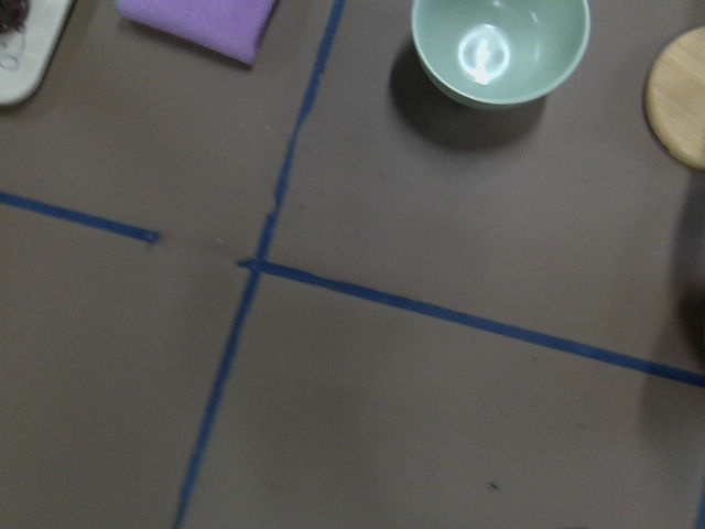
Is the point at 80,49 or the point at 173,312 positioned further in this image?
the point at 80,49

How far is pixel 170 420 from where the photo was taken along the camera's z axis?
0.414 metres

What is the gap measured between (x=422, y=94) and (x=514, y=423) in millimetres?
286

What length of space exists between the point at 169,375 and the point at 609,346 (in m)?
0.361

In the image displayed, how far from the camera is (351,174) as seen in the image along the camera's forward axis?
435mm

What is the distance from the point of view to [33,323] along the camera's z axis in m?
0.425

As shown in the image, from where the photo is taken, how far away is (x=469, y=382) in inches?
16.32

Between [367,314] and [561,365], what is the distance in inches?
6.41

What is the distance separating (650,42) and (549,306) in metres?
0.250

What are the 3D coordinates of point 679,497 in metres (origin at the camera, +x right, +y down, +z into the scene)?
(0.258, 0.186, 0.402)

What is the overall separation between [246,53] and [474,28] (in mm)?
195

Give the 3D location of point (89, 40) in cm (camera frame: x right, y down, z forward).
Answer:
(-23.5, -19.8, 45.2)

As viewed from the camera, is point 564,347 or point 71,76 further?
point 71,76

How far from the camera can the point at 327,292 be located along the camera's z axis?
424mm

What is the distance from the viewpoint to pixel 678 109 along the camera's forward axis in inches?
16.78

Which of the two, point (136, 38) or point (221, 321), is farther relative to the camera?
point (136, 38)

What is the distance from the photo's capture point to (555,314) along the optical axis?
0.419 m

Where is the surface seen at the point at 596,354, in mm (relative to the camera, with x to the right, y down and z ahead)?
(198, 75, 415)

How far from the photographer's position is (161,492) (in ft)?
1.340

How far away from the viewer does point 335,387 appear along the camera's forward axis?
1.364ft

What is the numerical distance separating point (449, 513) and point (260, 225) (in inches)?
10.98
